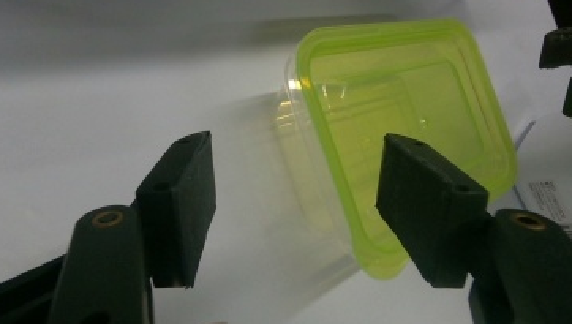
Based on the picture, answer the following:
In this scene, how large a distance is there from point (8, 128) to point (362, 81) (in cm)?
19.3

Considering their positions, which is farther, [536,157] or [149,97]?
[536,157]

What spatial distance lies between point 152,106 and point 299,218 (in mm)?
95

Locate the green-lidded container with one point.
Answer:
(406, 127)

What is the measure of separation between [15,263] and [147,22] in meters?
0.119

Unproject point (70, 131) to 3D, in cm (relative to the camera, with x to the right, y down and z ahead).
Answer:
(-8.9, -1.2, 13.8)

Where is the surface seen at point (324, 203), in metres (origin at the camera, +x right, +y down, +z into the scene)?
(0.022, 0.024, 0.201)

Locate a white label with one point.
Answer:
[552,204]

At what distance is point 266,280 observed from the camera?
0.171 metres

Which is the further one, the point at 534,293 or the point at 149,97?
the point at 149,97

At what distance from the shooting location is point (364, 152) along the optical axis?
22.2 centimetres

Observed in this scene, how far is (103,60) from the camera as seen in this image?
15.1 cm

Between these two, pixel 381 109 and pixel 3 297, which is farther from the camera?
pixel 381 109

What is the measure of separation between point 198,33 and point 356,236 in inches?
5.07

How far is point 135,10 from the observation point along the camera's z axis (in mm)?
164

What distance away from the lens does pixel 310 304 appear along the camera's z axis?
182mm

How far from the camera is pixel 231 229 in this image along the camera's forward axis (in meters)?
0.167

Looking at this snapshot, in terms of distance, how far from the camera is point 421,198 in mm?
89

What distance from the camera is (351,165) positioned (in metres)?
0.214
